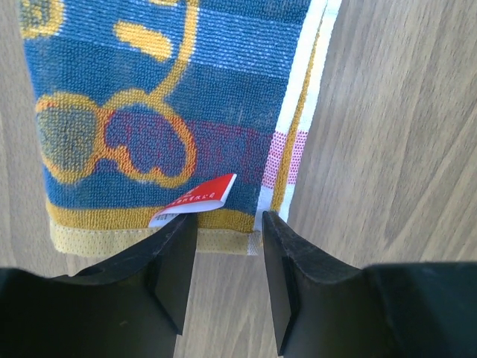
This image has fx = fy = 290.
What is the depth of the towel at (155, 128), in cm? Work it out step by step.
Physical size: about 12.4 cm
Endpoints: (38, 128), (308, 128)
Size in the image = 308 - 38 = 270 px
Depth = focal length * physical size / size in the image = 290 * 12.4 / 270 = 13.3 cm
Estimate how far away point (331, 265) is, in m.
0.077
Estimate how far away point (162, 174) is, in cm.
14.9
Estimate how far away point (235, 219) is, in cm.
16.2
